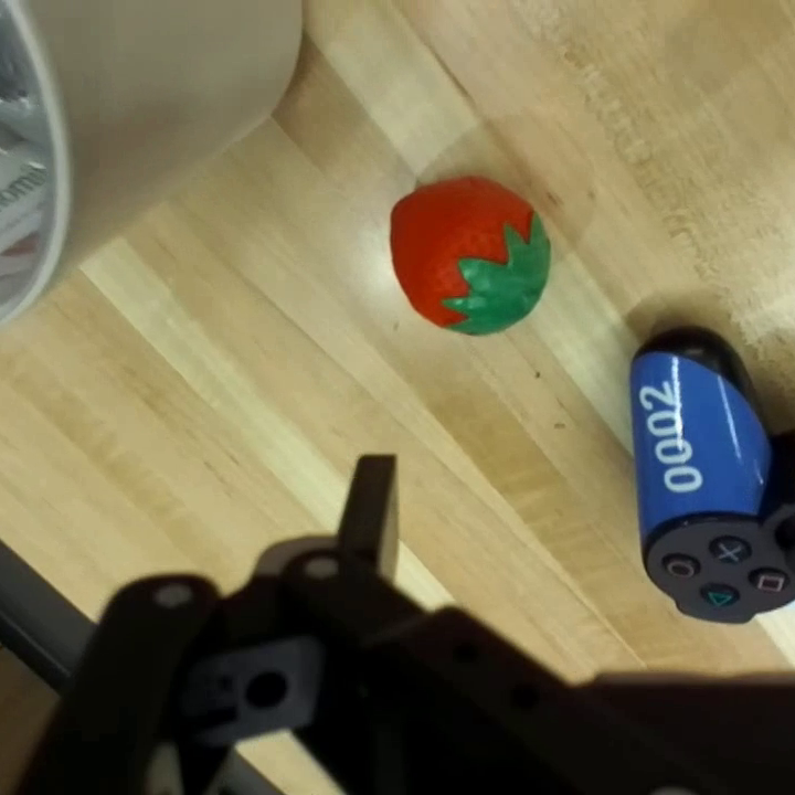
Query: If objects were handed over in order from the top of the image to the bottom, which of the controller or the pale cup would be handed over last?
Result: The controller
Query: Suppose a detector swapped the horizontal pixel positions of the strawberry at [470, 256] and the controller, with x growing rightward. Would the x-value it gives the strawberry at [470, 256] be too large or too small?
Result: Too large
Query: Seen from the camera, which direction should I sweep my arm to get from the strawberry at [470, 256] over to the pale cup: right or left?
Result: Left
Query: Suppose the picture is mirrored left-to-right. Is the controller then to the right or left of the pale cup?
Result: Left
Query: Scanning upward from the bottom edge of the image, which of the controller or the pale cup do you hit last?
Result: The pale cup
